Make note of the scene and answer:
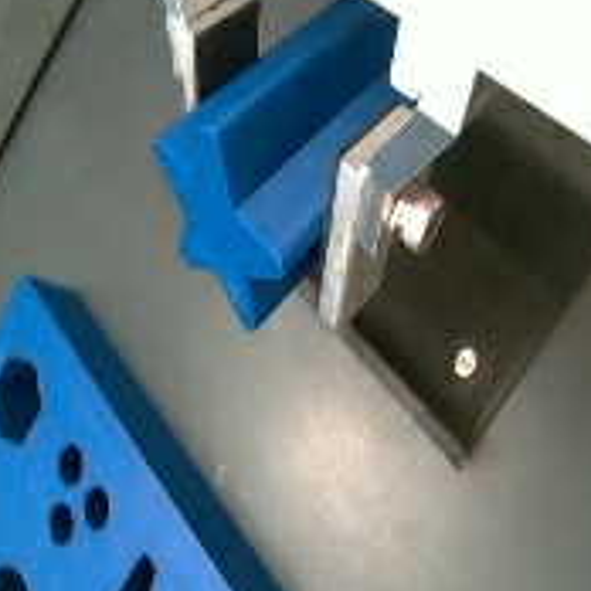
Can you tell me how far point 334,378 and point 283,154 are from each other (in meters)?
0.185

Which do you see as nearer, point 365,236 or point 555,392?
point 365,236

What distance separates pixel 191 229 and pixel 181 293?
206 millimetres

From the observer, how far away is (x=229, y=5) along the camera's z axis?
0.137 meters

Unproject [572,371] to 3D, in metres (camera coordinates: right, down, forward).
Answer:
(0.136, 0.029, 0.273)

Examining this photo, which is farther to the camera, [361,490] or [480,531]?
[361,490]

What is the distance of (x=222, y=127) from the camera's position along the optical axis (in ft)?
0.389

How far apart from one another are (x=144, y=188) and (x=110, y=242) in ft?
0.125

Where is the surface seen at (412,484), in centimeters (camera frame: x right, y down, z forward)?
(6.2, 7.6, 28.8)

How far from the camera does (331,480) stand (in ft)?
0.987

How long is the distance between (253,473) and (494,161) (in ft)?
0.598

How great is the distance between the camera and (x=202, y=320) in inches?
13.35

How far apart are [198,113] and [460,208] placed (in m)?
0.197

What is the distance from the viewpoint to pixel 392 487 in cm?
29.1

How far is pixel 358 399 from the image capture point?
303 millimetres

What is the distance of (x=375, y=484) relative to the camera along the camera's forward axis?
0.293 m

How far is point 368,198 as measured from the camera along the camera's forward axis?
10.9cm

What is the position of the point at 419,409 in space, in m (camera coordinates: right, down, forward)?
(0.053, 0.037, 0.233)

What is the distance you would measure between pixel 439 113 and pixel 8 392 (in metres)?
0.327

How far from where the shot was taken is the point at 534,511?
269mm

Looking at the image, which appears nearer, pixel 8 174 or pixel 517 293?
pixel 517 293

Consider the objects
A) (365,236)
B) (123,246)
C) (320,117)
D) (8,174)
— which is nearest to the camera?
(365,236)

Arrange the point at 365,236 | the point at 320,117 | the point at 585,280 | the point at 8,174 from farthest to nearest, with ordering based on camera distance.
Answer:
the point at 8,174
the point at 585,280
the point at 320,117
the point at 365,236
